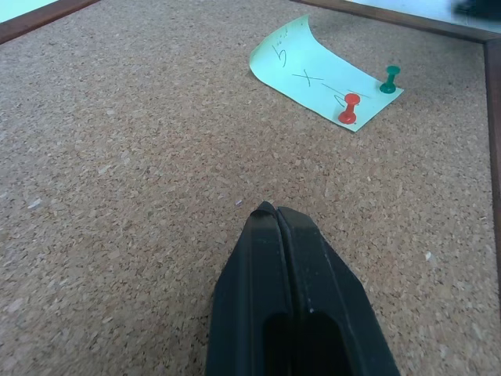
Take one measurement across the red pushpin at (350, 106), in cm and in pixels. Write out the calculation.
True size ≈ 1.3 cm
Opposite edges: (345, 123), (355, 94)
Size in the image = sqrt((355 - 345)^2 + (123 - 94)^2) = 31 px
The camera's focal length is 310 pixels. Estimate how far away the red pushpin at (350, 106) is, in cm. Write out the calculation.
Distance = focal length * true size / size in the image = 310 * 1.3 / 31 = 13.0 cm
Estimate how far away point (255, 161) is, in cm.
12.6
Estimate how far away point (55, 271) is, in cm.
9.3
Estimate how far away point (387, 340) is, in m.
0.085
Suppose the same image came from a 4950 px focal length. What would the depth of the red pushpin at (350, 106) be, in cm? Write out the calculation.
Distance = focal length * true size / size in the image = 4950 * 1.3 / 31 = 207.6 cm
